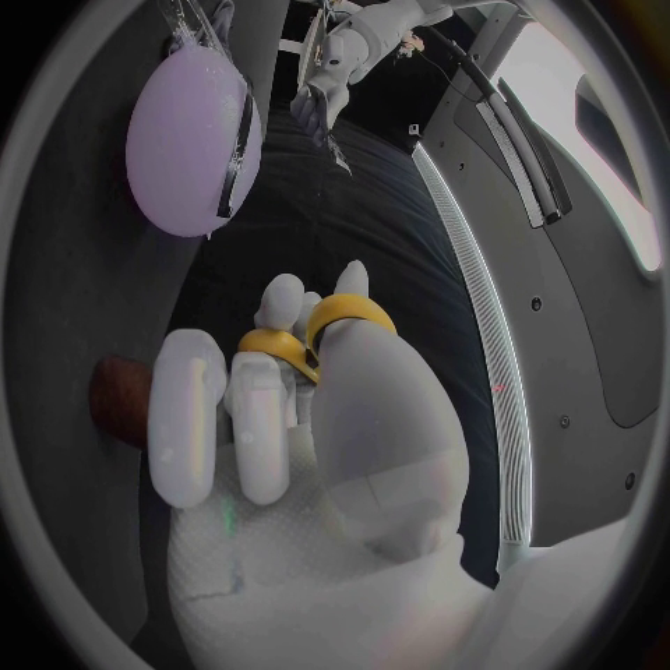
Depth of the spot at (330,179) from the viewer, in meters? 1.186
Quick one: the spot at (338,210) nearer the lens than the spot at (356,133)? Yes
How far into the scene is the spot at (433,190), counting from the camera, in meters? 1.729
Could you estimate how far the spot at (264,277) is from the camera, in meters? 0.760
